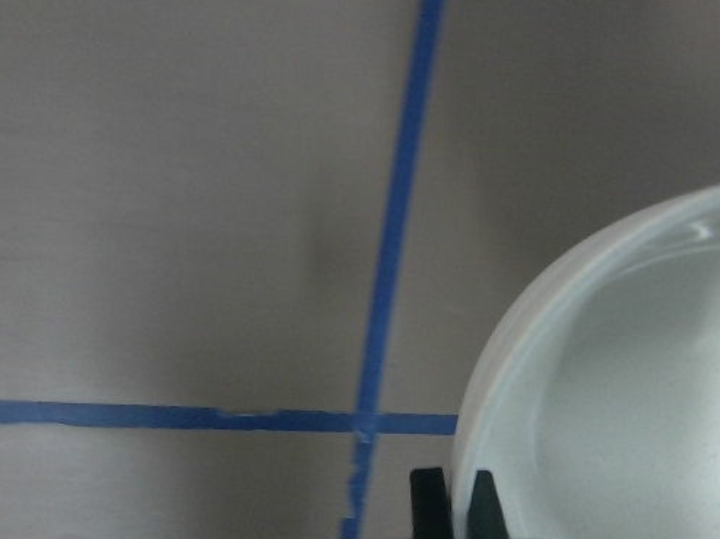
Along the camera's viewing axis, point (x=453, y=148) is 27.6 cm out.
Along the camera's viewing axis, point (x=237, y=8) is 25.3 cm out.
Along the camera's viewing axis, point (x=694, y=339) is 19.7 cm out.
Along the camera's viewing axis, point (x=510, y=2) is 26.7 cm out.
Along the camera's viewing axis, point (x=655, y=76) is 28.3 cm out.
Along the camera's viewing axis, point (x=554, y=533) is 20.5 cm out.
